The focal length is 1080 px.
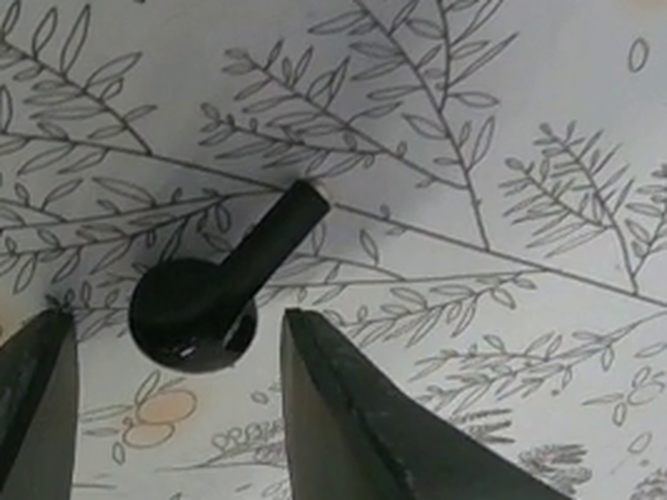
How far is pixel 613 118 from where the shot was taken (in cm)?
15.5

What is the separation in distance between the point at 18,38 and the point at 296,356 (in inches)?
1.87

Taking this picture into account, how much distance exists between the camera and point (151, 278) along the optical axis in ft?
0.474

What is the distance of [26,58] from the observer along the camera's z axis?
110 millimetres

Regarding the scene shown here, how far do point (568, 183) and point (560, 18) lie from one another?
0.034 meters

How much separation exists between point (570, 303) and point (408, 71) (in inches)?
2.84

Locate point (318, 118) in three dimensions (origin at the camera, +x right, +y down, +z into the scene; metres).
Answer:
(-0.002, -0.016, 0.134)

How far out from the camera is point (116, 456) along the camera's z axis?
0.586ft

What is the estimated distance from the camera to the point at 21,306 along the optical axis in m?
0.141

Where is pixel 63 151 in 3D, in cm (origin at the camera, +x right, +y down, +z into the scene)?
(-3.1, -1.1, 12.2)

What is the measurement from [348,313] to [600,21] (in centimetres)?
5.8

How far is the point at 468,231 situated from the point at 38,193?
0.067m

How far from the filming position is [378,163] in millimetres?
145

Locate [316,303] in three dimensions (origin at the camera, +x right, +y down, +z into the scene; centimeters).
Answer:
(-0.3, 0.8, 16.4)

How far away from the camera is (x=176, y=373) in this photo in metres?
0.166

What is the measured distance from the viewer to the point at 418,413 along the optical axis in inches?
4.15

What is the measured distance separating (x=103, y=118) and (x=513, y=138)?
59mm

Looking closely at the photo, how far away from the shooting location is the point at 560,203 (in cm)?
16.7
